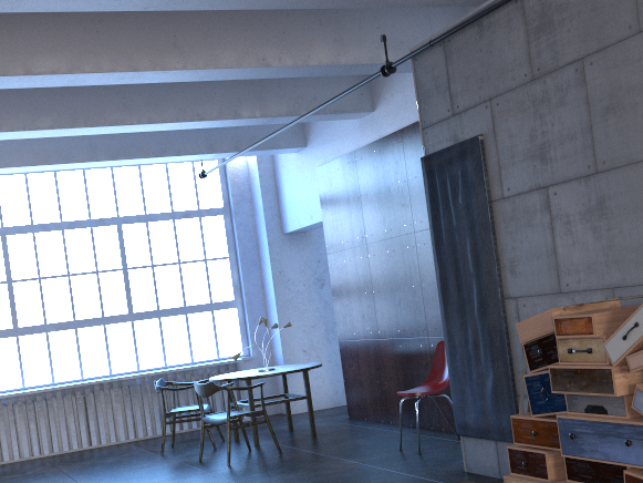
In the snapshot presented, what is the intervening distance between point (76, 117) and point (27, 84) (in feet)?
6.06

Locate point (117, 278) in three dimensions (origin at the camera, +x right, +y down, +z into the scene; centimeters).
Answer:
(-276, 50, 1320)

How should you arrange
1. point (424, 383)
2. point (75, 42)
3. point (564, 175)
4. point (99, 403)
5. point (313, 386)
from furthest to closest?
point (313, 386) → point (99, 403) → point (424, 383) → point (75, 42) → point (564, 175)

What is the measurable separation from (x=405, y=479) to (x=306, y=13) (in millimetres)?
3938

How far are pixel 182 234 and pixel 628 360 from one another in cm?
957

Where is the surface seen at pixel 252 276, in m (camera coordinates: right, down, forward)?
(-0.97, 0.50, 13.83)

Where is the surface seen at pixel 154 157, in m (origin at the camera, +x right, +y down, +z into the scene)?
(-2.01, -1.00, 11.82)

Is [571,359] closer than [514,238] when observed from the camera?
Yes

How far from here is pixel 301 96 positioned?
34.5 ft

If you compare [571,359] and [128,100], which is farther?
[128,100]

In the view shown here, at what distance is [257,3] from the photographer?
652 cm

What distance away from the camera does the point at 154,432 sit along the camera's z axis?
12831 millimetres

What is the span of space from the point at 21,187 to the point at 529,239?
8.20 meters

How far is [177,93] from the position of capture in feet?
32.7

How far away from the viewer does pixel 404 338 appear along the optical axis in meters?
10.6

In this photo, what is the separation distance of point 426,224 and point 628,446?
17.3 ft

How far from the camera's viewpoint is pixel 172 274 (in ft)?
44.3

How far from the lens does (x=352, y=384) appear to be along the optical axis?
470 inches

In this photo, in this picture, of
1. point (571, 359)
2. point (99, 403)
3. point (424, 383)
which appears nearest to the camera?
point (571, 359)

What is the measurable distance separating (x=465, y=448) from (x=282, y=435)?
401cm

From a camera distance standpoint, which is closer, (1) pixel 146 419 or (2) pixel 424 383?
(2) pixel 424 383

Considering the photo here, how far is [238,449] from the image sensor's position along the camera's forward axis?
1064 cm

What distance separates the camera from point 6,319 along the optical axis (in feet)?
41.2
